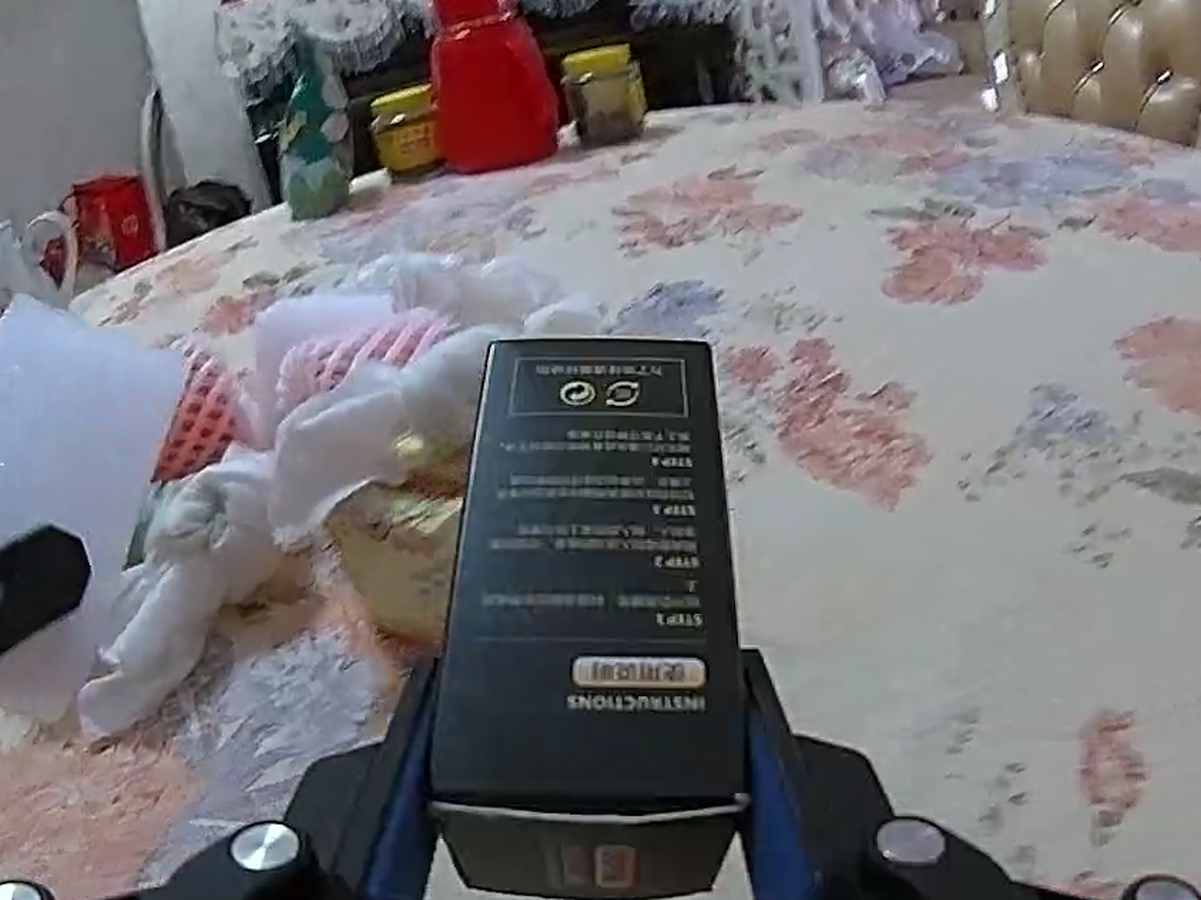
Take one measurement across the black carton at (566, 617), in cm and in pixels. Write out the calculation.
Actual size ≈ 3.7 cm
Edges: (448, 613), (737, 624)
Apparent size = sqrt((737 - 448)^2 + (624 - 613)^2) = 289 px
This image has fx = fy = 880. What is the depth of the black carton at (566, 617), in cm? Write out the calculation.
Distance from the camera = focal length * actual size / apparent size = 880 * 3.7 / 289 = 11.3 cm
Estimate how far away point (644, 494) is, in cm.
12.4
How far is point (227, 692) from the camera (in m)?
0.269
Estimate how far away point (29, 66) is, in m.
3.020
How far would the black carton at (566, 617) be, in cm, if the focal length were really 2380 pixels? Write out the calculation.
Distance from the camera = focal length * actual size / apparent size = 2380 * 3.7 / 289 = 30.5 cm
